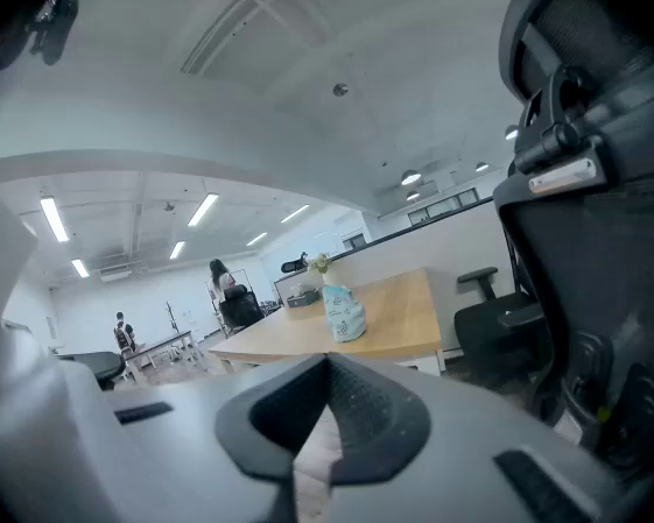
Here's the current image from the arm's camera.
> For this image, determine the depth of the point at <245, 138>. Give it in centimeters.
about 164.2 centimeters
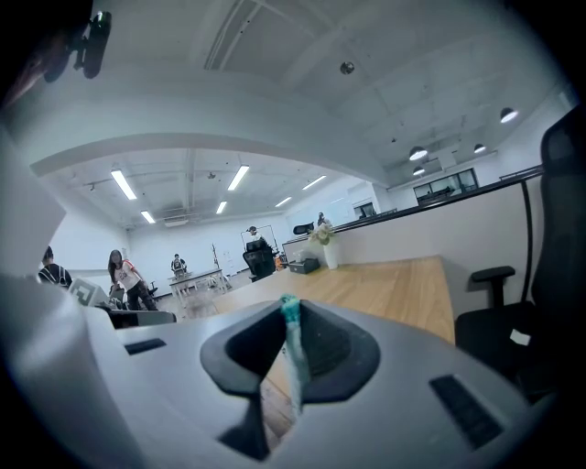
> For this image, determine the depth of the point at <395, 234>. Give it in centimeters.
about 64.9 centimeters
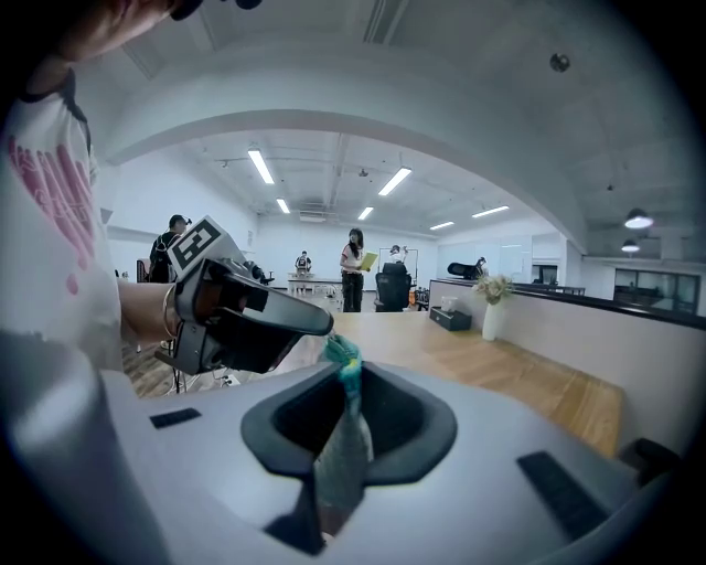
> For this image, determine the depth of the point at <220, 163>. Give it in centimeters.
about 277.2 centimeters
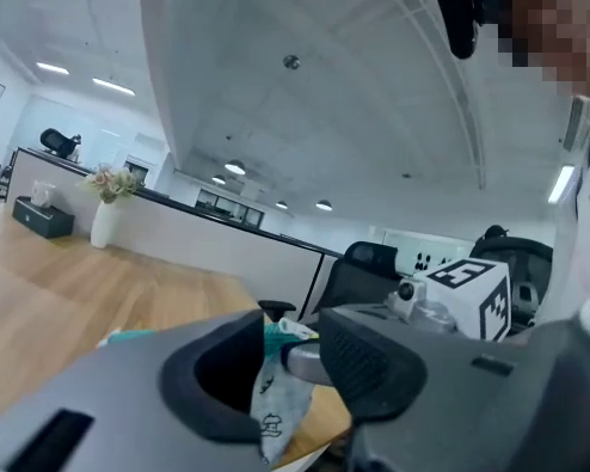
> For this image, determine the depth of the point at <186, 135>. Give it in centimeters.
about 343.4 centimeters
